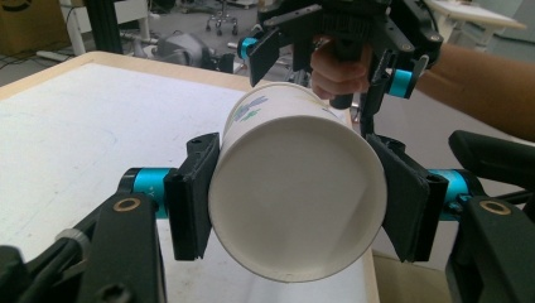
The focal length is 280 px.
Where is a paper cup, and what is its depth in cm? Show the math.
Position in the image: (298, 198)
Endpoints: (230, 254), (346, 127)
Size in pixels = √((346 - 230)² + (254 - 127)²) = 172 px
Physical size ≈ 5.2 cm
Depth = focal length × physical size / size in pixels = 280 × 5.2 / 172 = 8.5 cm
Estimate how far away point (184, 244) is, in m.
0.079
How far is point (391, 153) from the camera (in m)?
0.089
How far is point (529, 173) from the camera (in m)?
0.305
